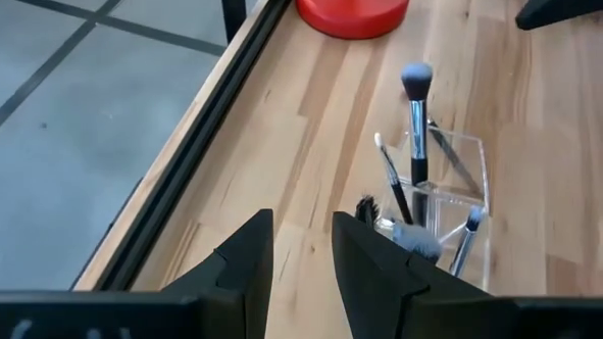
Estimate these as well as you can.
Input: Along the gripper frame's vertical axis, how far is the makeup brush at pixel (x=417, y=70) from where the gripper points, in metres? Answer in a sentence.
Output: Seen from the wrist camera, the makeup brush at pixel (x=417, y=70) sits off the gripper axis vertically, at 0.043 m up.
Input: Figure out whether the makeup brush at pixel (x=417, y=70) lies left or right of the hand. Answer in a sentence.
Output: Measured against the claw, the makeup brush at pixel (x=417, y=70) lies right.
